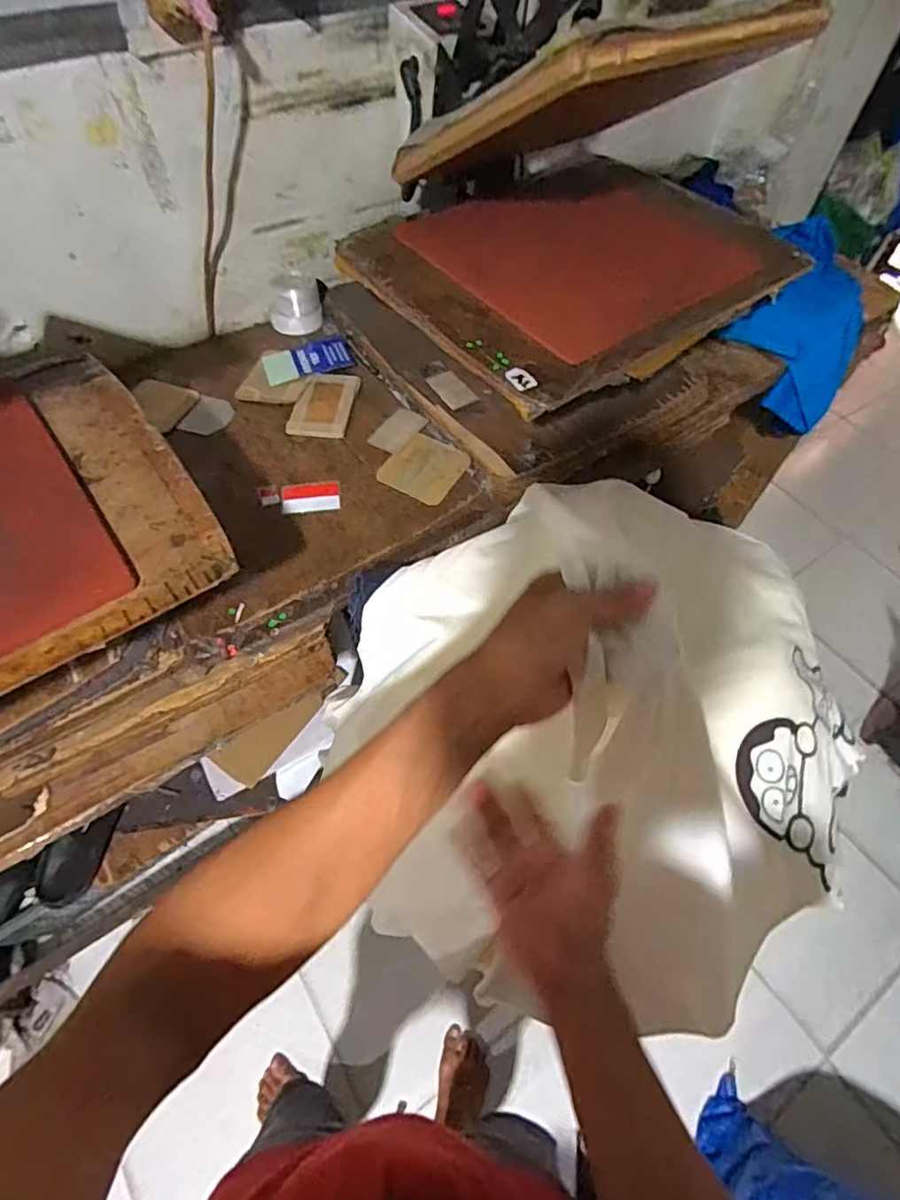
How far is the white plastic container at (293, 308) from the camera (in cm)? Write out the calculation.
Endpoints: (296, 272), (296, 337)
Physical size ~ 11.8 cm
Size in pixels = 337 - 272 = 65 px
Focal length ~ 580 px
Depth = focal length * physical size / size in pixels = 580 * 11.8 / 65 = 105.3 cm
